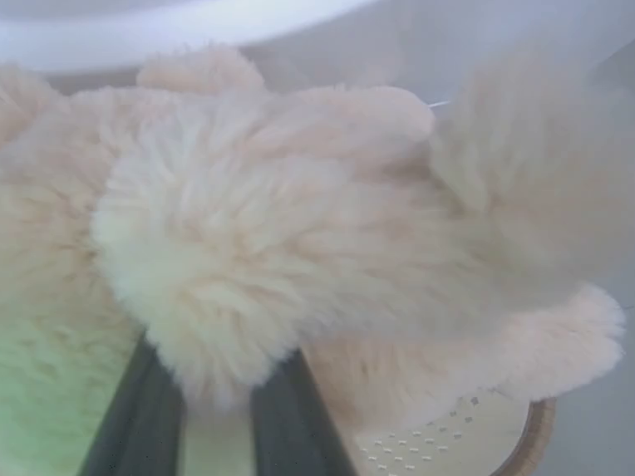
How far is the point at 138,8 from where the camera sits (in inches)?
6.00

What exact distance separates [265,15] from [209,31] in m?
0.025

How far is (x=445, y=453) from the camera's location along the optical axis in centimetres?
27.2

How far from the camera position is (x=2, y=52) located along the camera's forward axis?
0.136 m

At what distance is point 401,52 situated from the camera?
21.3 centimetres

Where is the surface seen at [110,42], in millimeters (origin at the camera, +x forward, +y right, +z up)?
(153, -86, 82)

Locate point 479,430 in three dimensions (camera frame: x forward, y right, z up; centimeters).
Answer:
(27.3, 9.8, -11.9)

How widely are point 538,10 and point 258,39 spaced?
134mm

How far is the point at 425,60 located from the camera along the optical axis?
22.6 centimetres

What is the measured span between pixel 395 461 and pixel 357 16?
26.3cm

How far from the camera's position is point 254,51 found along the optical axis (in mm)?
177

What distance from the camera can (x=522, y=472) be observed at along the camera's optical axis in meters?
0.243

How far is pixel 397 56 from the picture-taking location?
215 millimetres

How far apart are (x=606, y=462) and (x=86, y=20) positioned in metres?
0.546

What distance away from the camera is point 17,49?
0.139m

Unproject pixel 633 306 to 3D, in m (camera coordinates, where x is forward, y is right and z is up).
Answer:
(0.477, 0.320, -0.070)
